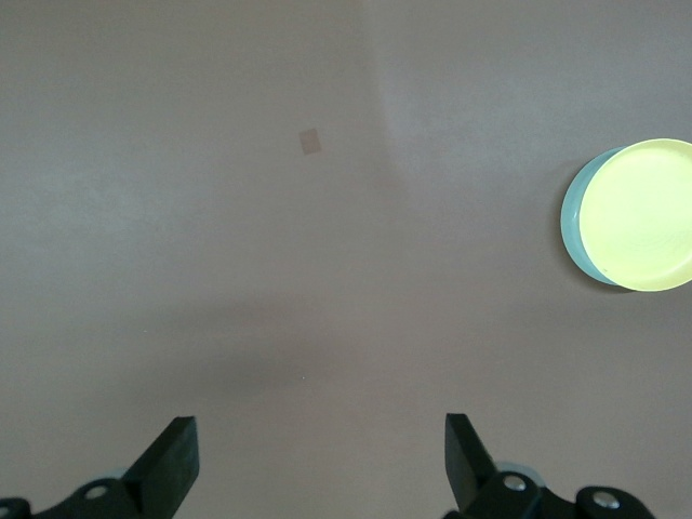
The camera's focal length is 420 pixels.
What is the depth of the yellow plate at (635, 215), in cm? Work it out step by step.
True span ≈ 18.0 cm
Edges: (635, 144), (635, 289)
Span in pixels = 289 - 144 = 145 px
Distance = focal length · true span / span in pixels = 420 · 18.0 / 145 = 52.1 cm
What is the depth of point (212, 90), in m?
0.53
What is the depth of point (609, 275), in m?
0.53
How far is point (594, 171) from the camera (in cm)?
50.7
